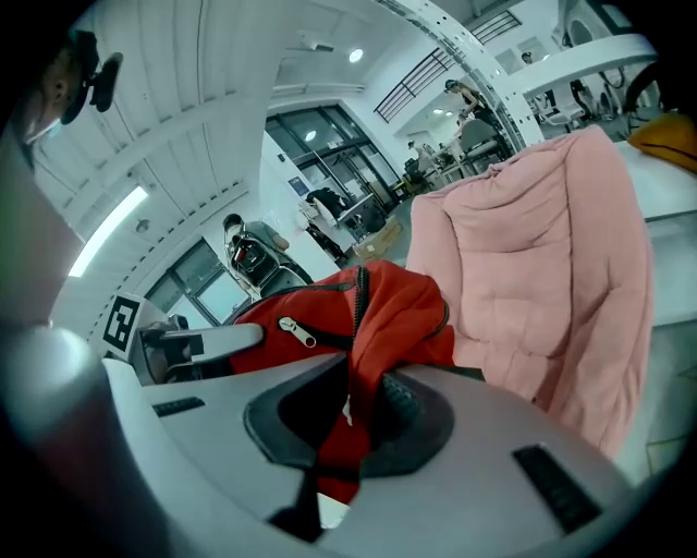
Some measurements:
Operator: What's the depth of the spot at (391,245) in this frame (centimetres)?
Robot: 224.6 centimetres
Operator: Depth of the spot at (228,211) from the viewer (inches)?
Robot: 95.4 inches
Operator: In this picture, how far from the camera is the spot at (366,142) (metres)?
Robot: 4.569 metres
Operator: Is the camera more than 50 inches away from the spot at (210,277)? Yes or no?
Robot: Yes
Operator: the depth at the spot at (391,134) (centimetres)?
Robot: 436.0 centimetres
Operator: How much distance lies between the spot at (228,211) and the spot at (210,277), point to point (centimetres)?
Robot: 122.0 centimetres
